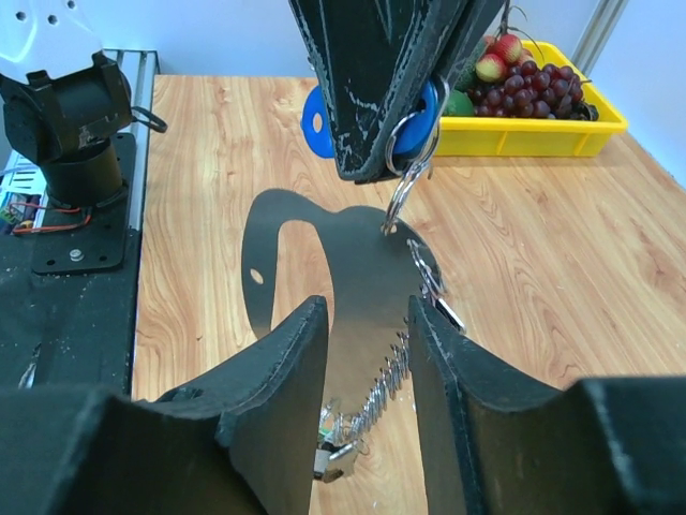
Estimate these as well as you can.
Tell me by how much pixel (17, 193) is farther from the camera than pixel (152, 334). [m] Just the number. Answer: 0.081
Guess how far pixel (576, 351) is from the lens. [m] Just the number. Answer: 0.421
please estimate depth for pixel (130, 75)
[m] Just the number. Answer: 0.633
